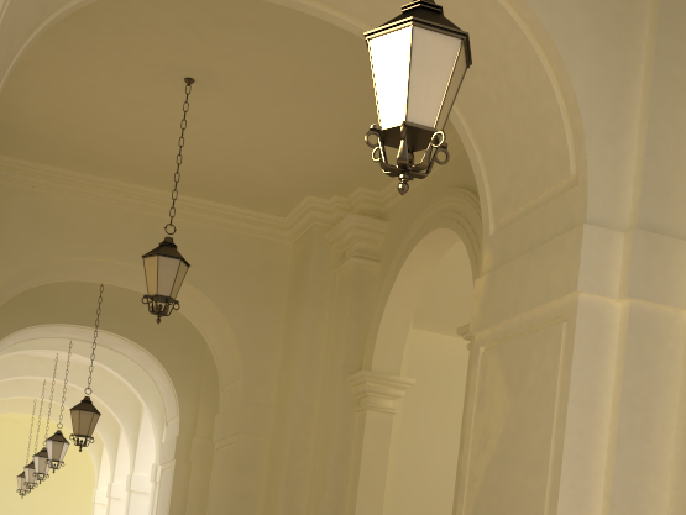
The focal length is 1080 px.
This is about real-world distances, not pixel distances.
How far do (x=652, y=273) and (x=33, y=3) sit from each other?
407cm

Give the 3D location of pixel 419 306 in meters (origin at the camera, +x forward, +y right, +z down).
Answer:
(19.31, 1.34, 0.87)

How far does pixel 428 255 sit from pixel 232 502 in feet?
14.3

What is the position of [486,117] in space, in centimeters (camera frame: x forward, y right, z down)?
(810, 100, -94)

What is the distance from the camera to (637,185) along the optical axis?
7106 mm

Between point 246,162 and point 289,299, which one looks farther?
point 289,299

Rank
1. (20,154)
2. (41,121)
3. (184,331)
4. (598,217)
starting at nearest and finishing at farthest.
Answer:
(598,217), (41,121), (20,154), (184,331)

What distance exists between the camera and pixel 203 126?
1278 cm

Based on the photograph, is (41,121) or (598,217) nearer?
(598,217)

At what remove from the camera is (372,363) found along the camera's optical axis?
1308 centimetres

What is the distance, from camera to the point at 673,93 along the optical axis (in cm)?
729

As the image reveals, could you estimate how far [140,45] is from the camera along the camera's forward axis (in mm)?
11122

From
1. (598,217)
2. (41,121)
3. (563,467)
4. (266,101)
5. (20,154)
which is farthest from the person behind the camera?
(20,154)

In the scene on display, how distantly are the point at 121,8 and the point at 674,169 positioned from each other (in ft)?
18.1

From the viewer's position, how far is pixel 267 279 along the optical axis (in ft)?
50.1

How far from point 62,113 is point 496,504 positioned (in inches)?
305

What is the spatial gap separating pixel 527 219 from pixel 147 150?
696 cm

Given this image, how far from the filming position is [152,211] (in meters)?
14.9

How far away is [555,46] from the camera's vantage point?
7204mm

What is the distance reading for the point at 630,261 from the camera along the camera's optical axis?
270 inches

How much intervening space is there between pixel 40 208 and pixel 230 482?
14.3ft

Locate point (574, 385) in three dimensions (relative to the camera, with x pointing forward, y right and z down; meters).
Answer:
(6.68, 1.41, 0.78)
